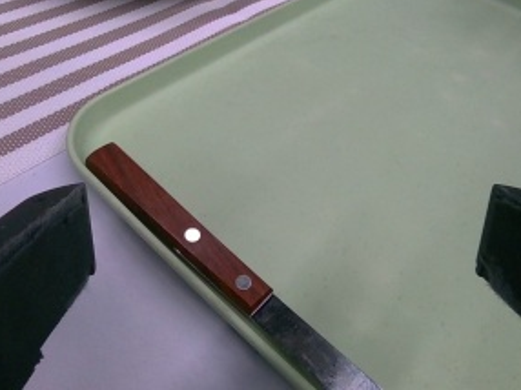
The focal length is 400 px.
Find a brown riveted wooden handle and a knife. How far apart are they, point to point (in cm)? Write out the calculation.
Brown riveted wooden handle: at (163, 214), depth ≈ 16.3 cm
Knife: at (330, 372), depth ≈ 13.5 cm
Difference across the image ≈ 8.2 cm
Depth difference = 16.3 − 13.5 = 2.8 cm
Total distance = √(difference across the image² + depth difference²) = √(8.2² + 2.8²) = 8.7 cm
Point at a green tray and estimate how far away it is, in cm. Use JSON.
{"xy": [330, 130], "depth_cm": 22.0}
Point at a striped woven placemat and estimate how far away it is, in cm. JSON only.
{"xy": [6, 33], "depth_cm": 24.2}
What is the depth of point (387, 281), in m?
0.165
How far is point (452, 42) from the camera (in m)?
0.297
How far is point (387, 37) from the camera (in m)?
0.290
